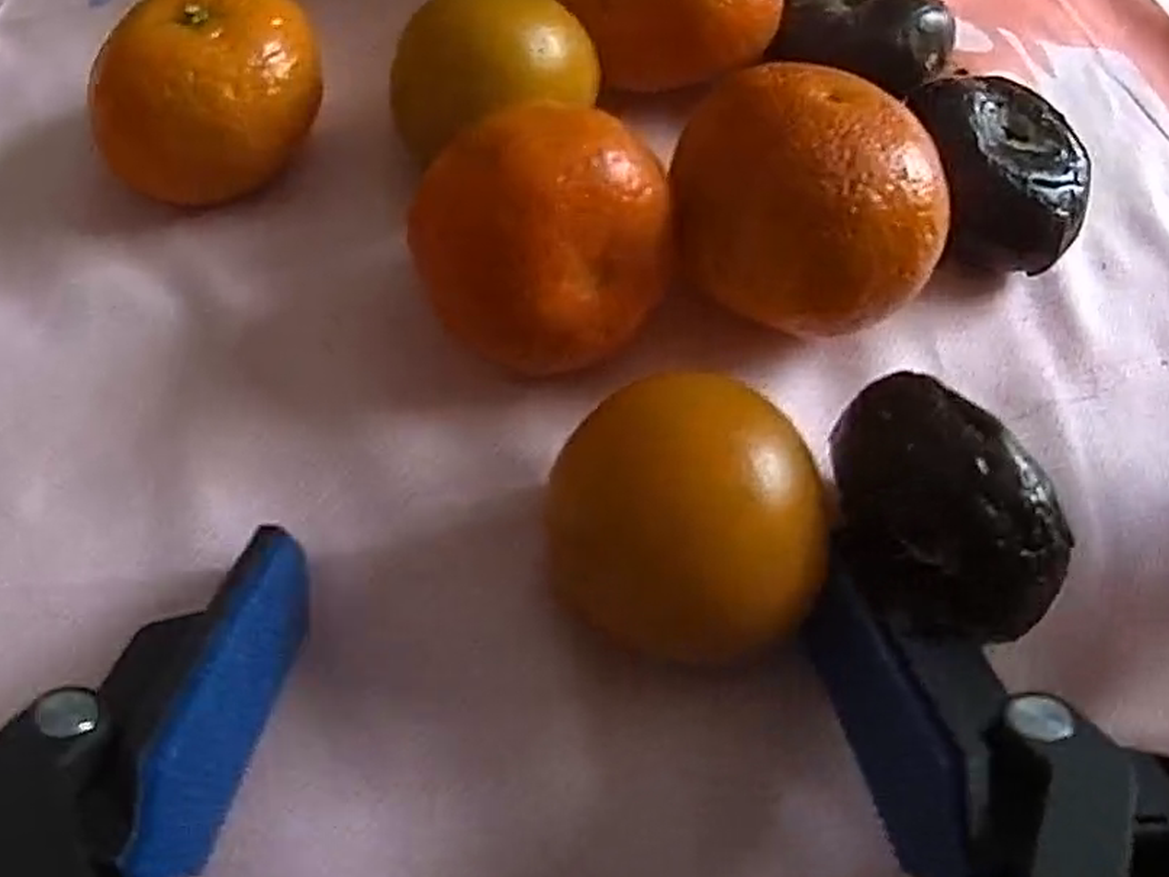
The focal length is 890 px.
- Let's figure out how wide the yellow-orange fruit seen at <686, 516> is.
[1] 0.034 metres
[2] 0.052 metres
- [1] 0.034 metres
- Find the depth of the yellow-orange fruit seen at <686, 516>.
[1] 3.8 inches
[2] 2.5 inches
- [1] 3.8 inches
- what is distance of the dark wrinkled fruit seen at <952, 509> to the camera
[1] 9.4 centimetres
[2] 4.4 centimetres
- [1] 9.4 centimetres
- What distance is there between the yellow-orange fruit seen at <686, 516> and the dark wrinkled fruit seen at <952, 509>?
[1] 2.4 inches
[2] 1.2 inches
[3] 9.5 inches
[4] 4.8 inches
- [2] 1.2 inches
